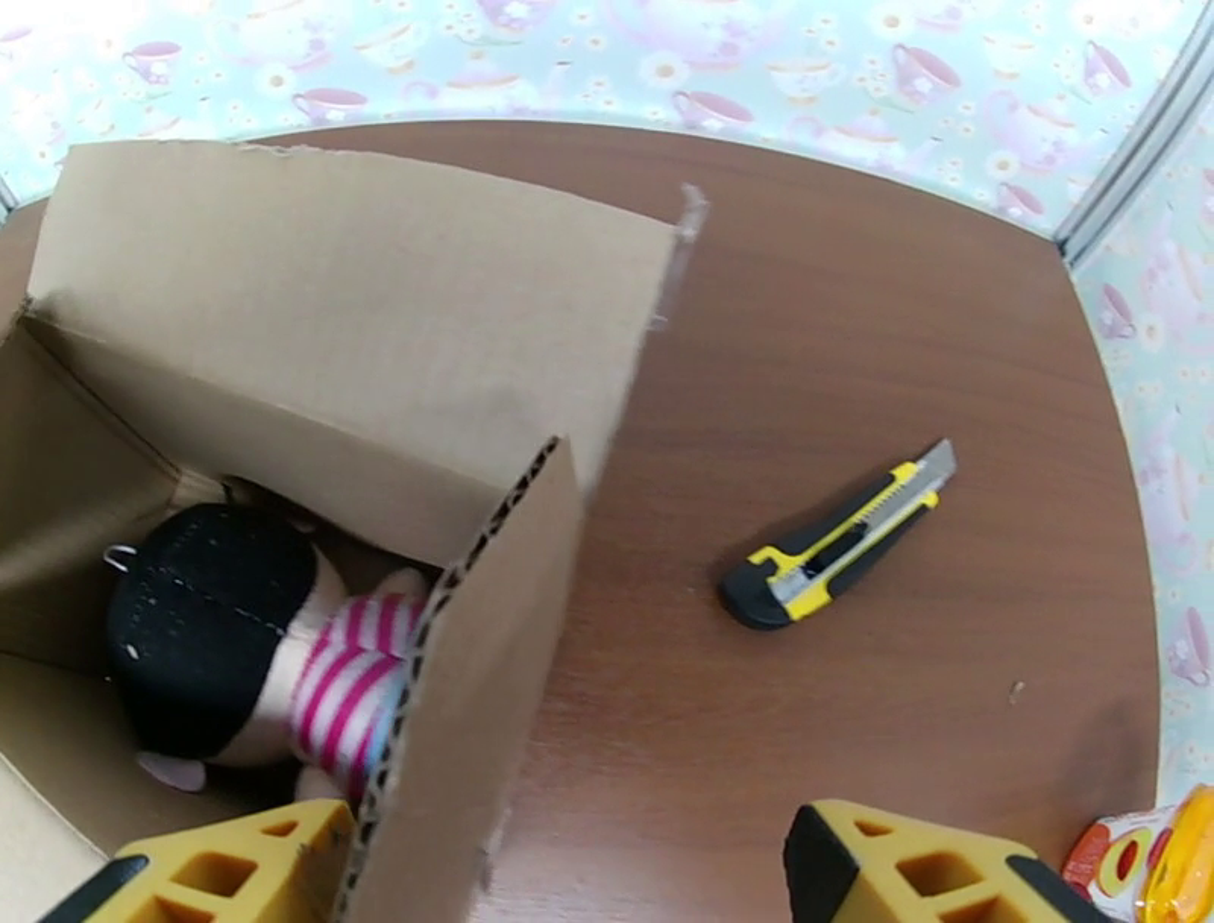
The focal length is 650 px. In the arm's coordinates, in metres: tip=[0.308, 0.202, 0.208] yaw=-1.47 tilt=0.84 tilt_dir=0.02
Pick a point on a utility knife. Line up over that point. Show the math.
Utility knife: at (839, 536)
Spot straight below the gripper: (558, 771)
Gap right in the picture ≈ 0.140 m
Gap up in the picture ≈ 0.108 m
Picture right, in the arm's axes = (cos(yaw), sin(yaw)) = (cos(-1.47), sin(-1.47)) = (0.101, -0.995)
Picture up, in the arm's axes = (-sin(yaw), cos(yaw)) = (0.995, 0.101)
Move = gap right × picture right + gap up × picture up = 0.140 × (0.101, -0.995) + 0.108 × (0.995, 0.101) = (0.122, -0.128) m
Goal = tip + move = (0.308, 0.202) + (0.122, -0.128) = (0.430, 0.074) m
Distance to move = √(0.122² + (-0.128)²) = 0.177 m
Lined up before moving (within 0.02 m)? 0.177 ≥ 0.02, so no
